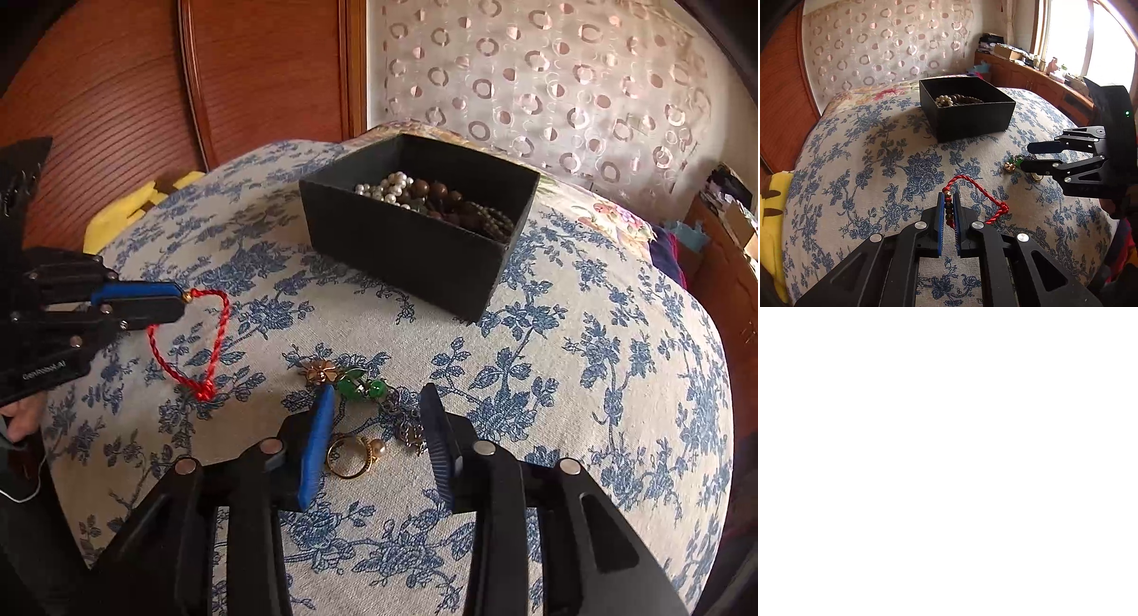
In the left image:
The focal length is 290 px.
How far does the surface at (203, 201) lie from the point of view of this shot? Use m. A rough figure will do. 0.27
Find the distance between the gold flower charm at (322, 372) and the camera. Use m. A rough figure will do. 0.14
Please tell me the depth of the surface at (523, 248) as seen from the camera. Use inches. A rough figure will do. 8
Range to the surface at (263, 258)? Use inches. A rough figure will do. 8
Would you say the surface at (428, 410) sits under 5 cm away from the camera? nope
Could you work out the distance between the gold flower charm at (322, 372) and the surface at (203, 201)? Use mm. 274
